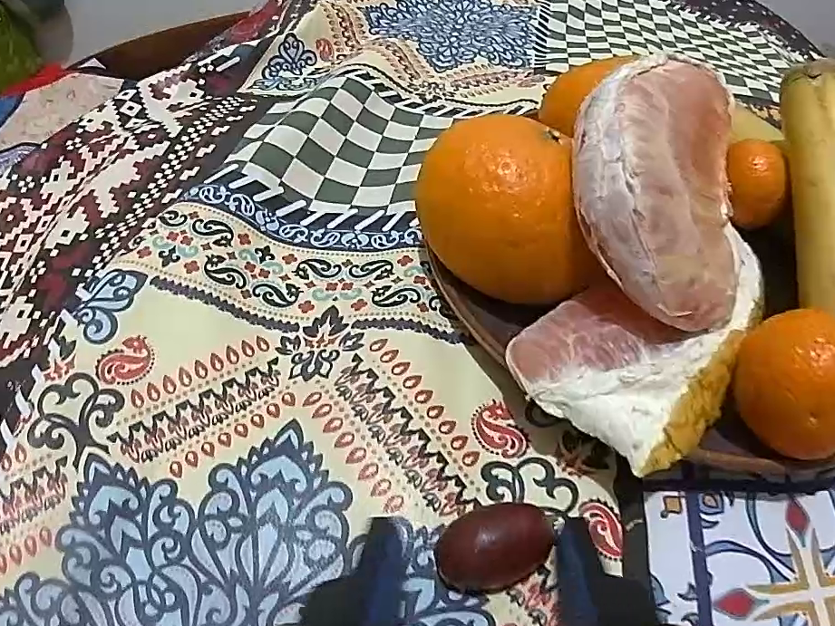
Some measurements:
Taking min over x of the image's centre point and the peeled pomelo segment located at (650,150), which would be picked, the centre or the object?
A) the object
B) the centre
B)
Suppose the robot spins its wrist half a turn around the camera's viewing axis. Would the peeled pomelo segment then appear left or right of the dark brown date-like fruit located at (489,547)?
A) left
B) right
A)
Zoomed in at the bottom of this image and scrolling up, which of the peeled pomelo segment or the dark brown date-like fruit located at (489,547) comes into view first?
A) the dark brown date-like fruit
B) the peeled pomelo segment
A)
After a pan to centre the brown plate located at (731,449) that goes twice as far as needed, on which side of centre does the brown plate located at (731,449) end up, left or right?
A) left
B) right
A)
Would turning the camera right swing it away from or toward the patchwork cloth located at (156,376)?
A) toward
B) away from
B)
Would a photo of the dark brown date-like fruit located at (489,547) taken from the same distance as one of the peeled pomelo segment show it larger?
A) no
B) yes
A)
